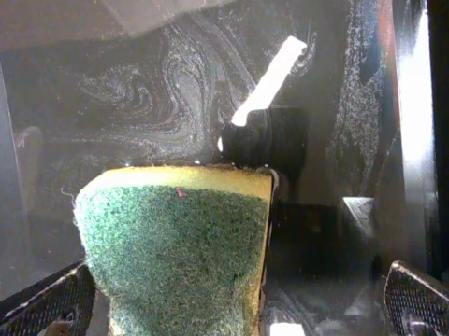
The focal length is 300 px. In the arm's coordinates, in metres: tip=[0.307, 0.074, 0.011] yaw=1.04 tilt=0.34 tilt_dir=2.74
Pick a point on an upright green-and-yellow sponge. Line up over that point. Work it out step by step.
Upright green-and-yellow sponge: pixel (177, 243)
Spot straight below the gripper: (238, 277)
Offset right in the picture ≈ -0.017 m
Offset up in the picture ≈ 0.015 m
Picture right, in the arm's axes = (cos(yaw), sin(yaw)) = (cos(1.04), sin(1.04)) = (0.506, 0.862)
Picture up, in the arm's axes = (-sin(yaw), cos(yaw)) = (-0.862, 0.506)
Move = offset right · picture right + offset up · picture up = -0.017 · (0.506, 0.862) + 0.015 · (-0.862, 0.506) = (-0.022, -0.007) m
Target = tip + move = (0.307, 0.074) + (-0.022, -0.007) = (0.285, 0.067) m
Distance to move = √((-0.022)² + (-0.007)²) = 0.023 m
Already lined up (within 0.02 m)? 0.023 ≥ 0.02, so no
